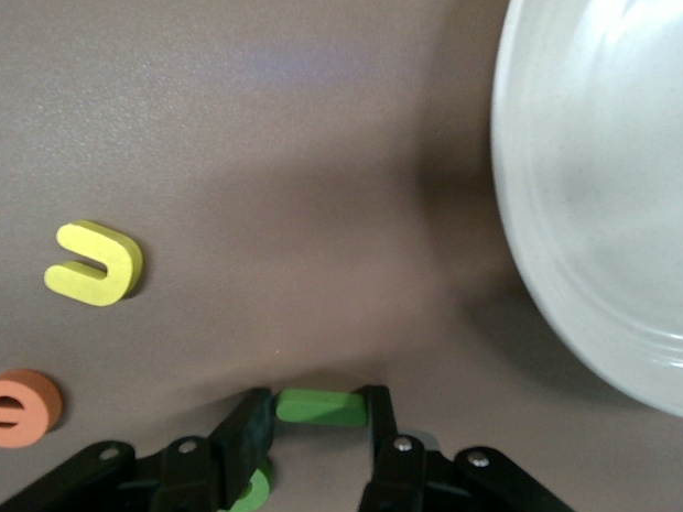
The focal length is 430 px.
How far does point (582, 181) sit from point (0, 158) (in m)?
0.182

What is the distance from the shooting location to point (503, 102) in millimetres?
106

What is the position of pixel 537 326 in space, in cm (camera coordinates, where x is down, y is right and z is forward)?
(2.5, 7.0, 15.1)

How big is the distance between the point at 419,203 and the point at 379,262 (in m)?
0.024

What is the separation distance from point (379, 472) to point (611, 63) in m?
0.136

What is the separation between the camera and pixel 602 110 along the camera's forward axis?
0.429ft

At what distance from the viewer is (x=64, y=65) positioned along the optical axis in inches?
4.95

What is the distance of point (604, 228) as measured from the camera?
139mm

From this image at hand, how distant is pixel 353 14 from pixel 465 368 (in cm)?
12.3

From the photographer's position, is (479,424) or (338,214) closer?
(338,214)

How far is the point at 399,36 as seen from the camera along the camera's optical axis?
0.127 metres

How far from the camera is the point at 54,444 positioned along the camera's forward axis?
154 mm

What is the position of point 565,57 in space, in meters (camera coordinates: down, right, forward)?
(-0.059, 0.067, 0.125)

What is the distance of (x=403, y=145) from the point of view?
0.135 metres

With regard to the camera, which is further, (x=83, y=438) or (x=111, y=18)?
(x=83, y=438)

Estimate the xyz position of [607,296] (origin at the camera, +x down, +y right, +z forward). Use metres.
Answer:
(0.014, 0.091, 0.143)

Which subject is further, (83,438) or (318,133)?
(83,438)

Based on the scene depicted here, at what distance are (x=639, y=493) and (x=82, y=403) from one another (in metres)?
0.220

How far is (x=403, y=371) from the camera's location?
0.154m

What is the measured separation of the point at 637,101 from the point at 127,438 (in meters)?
0.207

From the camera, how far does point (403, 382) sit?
0.155m
